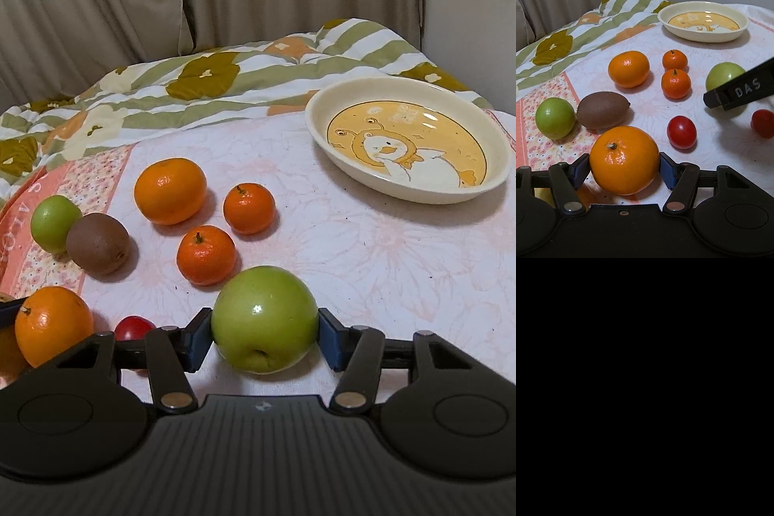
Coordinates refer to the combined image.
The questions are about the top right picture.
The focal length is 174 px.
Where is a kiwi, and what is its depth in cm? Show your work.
Pixel: (602, 110)
Opposite edges: (578, 120), (627, 100)
Apparent span = √((627 - 578)² + (120 - 100)²) = 53 px
Actual span ≈ 6.3 cm
Distance = focal length · actual span / apparent span = 174 · 6.3 / 53 = 20.7 cm
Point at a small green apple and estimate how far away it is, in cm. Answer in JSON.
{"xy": [554, 118], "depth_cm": 19.7}
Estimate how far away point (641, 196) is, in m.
0.154
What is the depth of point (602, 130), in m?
0.215
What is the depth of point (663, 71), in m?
0.254
